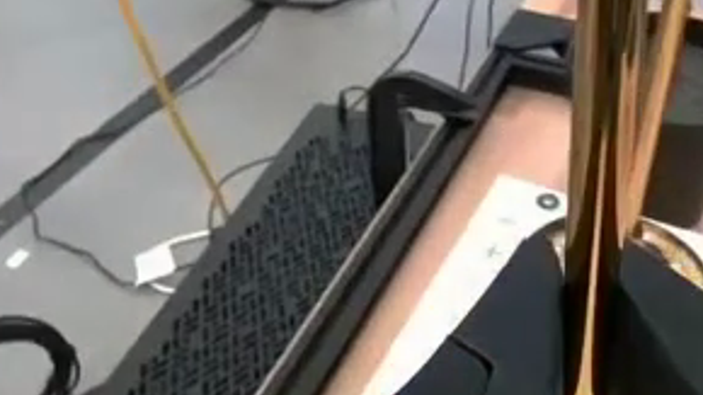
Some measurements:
<question>Find the distance between the point at 13,15 and the camera. Tell me briefly.</question>
<answer>Depth: 2.47 m.</answer>
<question>Could you figure out which of the point at 359,27 and the point at 505,144 is farther away? Tell me briefly.</question>
<answer>Probably the point at 359,27.</answer>
<question>Quick sanity check: the point at 304,98 more than 3 m out from the camera?</question>
<answer>No.</answer>
<question>Which is at a greater distance from the camera, the point at 515,342 or the point at 35,83? Tell me briefly.</question>
<answer>Probably the point at 35,83.</answer>
<question>i need the depth for the point at 161,170
Answer in a sentence.</question>
<answer>The depth is 1.89 m.</answer>
